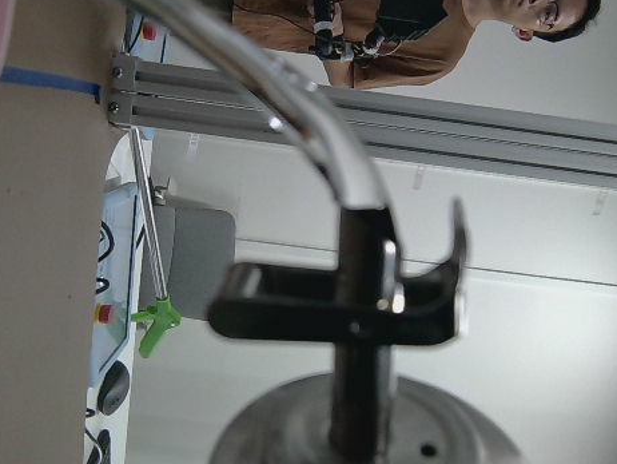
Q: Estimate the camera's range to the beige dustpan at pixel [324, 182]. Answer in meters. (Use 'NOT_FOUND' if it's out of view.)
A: NOT_FOUND
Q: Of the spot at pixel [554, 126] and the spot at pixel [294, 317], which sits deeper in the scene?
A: the spot at pixel [554, 126]
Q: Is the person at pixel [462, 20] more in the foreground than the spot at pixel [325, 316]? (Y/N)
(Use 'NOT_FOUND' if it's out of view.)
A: N
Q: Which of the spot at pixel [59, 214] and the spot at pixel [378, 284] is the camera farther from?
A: the spot at pixel [59, 214]
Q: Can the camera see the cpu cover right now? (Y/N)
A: N
